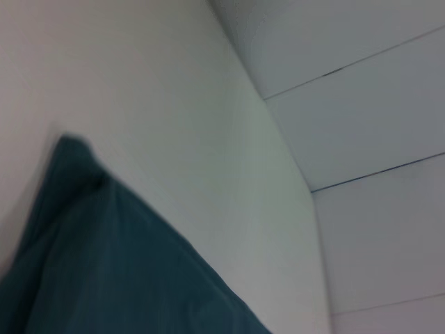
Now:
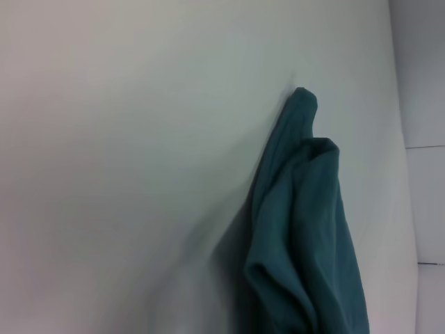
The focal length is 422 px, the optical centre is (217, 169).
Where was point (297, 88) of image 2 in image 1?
[63, 134]
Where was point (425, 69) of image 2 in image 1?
[251, 26]
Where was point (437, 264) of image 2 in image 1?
[324, 189]
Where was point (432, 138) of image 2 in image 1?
[280, 85]
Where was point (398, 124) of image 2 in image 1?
[245, 83]
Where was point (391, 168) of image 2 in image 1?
[244, 129]
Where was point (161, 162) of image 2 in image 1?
out of view
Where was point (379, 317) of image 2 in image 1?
[260, 268]
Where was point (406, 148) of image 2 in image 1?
[263, 100]
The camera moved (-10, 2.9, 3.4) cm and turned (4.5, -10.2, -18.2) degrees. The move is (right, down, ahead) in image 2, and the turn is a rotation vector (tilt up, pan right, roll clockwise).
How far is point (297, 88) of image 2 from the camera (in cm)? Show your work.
In image 1: (63, 134)
Lens distortion: small
With the camera's turn undone = (63, 134) rotated by (-4.5, 10.2, 18.2) degrees = (156, 135)
Parallax in x = 156 - 297 = -141 px
Pixels from centre = 156 - 217 = -61 px
Depth = (focal length * move right - pixels from centre * move ahead) / parallax = (422 * (-10) - (-61) * 3.4) / (-141) = (-4220 - (-207.4)) / (-141) = -4012.6 / (-141) = 28.5 cm
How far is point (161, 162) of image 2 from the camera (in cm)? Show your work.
In image 1: out of view, so can't triangulate
Depth ≈ 15.7 cm
